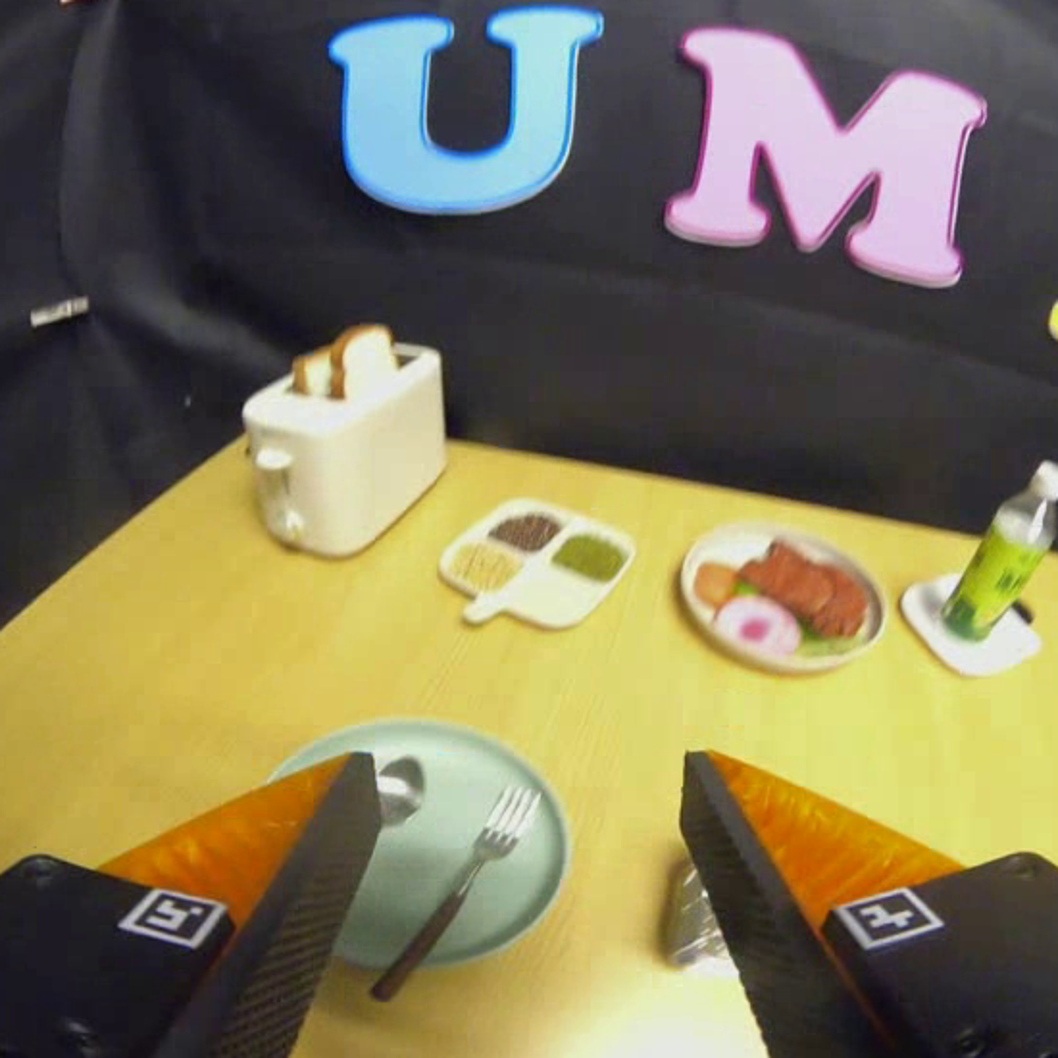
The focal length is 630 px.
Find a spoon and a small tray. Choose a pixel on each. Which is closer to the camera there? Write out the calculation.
Spoon: pixel (397, 780), depth ≈ 38.3 cm
Small tray: pixel (533, 578), depth ≈ 57.5 cm
Compare the depths: 38.3 < 57.5
Closer: spoon
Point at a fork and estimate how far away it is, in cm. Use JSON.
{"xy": [506, 824], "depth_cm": 35.9}
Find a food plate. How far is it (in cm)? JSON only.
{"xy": [747, 622], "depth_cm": 53.1}
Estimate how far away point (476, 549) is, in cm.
60.8
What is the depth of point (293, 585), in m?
0.569
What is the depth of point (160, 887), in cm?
7.4
